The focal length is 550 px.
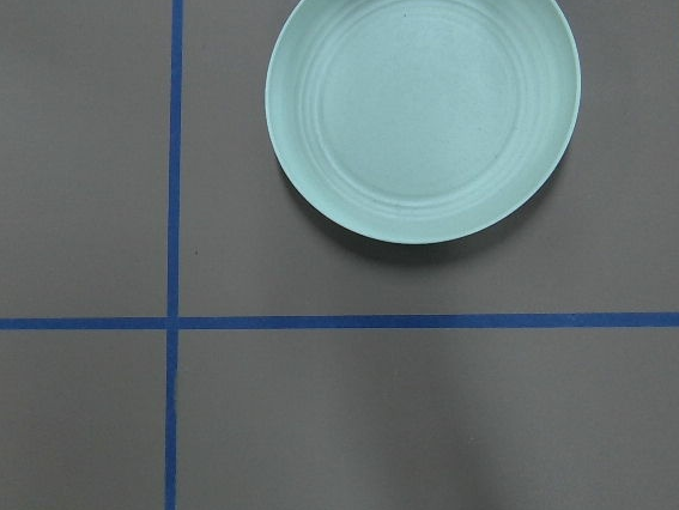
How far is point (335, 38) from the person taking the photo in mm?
440

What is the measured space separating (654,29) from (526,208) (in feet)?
0.533

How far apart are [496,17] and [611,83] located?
99 mm

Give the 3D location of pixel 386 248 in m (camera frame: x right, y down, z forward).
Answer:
(0.037, -0.005, 0.434)

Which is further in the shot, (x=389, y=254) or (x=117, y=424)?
(x=117, y=424)

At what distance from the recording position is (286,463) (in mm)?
440

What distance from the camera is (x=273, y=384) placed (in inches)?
17.55

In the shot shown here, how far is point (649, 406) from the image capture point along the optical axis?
1.286 ft

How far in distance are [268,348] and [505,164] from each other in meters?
0.234

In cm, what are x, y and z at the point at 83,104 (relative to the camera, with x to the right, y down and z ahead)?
(-22.9, -13.4, 49.3)

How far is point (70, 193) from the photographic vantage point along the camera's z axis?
49.0 cm

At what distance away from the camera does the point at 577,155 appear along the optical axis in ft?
1.344

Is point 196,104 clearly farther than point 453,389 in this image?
Yes

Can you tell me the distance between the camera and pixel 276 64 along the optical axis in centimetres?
42.9

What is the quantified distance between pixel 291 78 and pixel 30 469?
403mm

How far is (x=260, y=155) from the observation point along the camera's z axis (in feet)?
1.502

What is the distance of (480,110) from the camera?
42.1 centimetres

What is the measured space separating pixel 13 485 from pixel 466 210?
45.2 cm

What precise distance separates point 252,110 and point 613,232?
29.9cm

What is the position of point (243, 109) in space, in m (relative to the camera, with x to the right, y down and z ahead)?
(-0.080, -0.122, 0.463)

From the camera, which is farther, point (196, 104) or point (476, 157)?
point (196, 104)
